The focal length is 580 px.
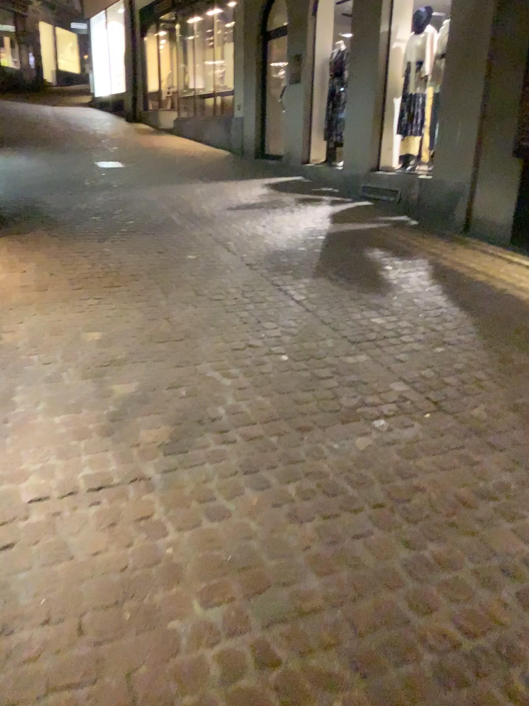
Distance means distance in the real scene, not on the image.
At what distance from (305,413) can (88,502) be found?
3.38 ft

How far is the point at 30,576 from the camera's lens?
1664mm

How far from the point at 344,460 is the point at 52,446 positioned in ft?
3.72

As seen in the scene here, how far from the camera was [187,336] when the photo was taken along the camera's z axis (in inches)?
129

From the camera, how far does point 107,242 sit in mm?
4973

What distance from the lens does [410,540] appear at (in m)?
1.90

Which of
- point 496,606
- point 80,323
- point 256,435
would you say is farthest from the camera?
point 80,323

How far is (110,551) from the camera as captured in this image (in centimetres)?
177

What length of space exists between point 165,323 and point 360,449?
1555mm

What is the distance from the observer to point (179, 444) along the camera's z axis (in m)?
2.32

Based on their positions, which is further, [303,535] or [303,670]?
[303,535]

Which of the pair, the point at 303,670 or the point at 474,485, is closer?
the point at 303,670

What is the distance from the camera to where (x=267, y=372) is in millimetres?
2943

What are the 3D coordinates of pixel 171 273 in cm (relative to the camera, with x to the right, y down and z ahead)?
(-69, -54, 433)

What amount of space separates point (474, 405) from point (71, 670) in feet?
6.79

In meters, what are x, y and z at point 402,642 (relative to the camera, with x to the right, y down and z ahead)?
(0.37, 0.78, 1.54)

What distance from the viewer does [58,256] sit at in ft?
14.9

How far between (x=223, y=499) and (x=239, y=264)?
9.31 ft

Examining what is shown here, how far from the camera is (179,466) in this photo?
219 centimetres

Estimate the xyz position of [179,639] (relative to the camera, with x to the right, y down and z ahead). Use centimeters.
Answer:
(-22, 76, 151)

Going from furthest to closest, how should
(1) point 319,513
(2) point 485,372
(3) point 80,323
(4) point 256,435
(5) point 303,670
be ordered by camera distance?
(3) point 80,323
(2) point 485,372
(4) point 256,435
(1) point 319,513
(5) point 303,670

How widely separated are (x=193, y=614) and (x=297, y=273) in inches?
126

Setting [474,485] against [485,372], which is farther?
[485,372]
